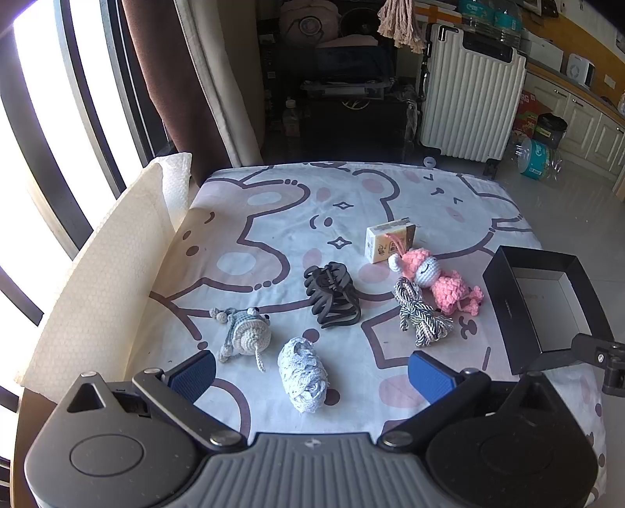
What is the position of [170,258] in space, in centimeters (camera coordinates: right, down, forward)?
(-25.1, -5.0, 47.8)

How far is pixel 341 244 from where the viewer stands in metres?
0.464

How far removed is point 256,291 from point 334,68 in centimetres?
82.9

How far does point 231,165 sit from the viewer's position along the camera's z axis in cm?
62.5

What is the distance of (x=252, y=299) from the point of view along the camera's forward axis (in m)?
0.408

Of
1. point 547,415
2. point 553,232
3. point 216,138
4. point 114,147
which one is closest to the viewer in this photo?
point 547,415

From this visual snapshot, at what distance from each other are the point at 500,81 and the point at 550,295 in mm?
764

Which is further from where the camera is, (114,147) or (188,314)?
(114,147)

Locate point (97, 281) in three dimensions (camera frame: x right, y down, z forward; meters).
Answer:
(-0.270, -0.007, 0.298)

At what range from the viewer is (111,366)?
31.9 centimetres

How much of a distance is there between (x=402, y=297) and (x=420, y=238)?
16.4cm

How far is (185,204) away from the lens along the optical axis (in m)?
0.541

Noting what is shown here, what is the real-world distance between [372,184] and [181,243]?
394 mm

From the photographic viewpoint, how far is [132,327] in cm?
37.8

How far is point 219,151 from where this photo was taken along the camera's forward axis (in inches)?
22.73

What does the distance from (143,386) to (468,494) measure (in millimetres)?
93

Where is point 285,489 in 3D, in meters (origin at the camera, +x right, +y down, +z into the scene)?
(-0.005, 0.038, 0.045)

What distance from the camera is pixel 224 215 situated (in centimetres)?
52.9

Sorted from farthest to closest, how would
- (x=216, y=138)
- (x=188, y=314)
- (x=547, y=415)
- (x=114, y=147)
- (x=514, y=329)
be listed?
(x=216, y=138) → (x=114, y=147) → (x=188, y=314) → (x=514, y=329) → (x=547, y=415)

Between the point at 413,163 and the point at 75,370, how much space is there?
1.101 metres

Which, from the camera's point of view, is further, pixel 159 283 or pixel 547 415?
pixel 159 283

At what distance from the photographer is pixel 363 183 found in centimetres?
57.0
